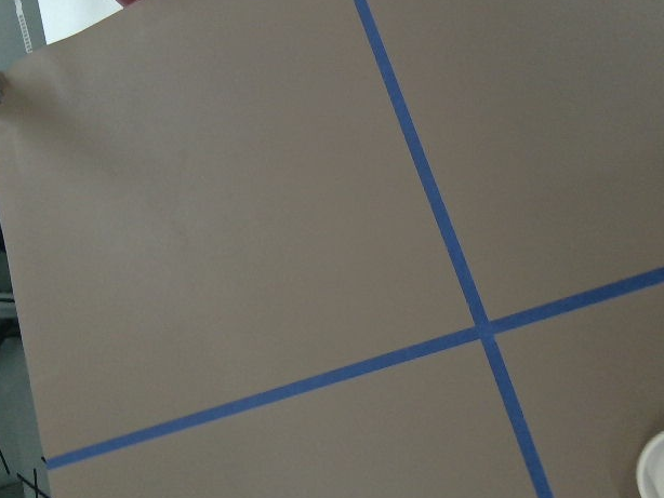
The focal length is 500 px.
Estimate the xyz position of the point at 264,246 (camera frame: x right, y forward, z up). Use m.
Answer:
(-0.056, 0.418, 0.002)

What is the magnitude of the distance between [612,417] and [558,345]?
2.23 inches

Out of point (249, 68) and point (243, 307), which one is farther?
point (249, 68)

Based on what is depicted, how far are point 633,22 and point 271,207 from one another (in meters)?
0.31

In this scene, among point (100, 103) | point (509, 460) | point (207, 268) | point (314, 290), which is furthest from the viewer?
point (100, 103)

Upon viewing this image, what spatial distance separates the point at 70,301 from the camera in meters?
0.46

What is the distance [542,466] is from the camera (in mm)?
340

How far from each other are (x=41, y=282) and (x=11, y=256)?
4.6 cm

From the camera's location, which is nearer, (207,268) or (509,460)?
(509,460)

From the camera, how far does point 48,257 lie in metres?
0.47

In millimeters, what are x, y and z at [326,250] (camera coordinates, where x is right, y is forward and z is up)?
(-5, 403, -1)

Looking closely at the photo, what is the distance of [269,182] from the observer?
0.42 m

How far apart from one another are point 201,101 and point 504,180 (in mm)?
272

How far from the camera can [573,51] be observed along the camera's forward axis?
0.37 meters

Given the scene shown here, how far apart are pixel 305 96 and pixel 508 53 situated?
165mm

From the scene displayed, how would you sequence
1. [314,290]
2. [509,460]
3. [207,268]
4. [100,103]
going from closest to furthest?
[509,460] → [314,290] → [207,268] → [100,103]

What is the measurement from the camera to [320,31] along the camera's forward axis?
17.02 inches

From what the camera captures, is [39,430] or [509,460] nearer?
[509,460]

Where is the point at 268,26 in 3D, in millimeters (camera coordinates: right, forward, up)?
(-56, 447, 198)

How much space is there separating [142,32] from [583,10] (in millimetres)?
388

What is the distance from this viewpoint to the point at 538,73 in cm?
37.8

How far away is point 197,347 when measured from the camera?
1.381 ft

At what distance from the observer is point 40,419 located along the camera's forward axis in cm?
45.1
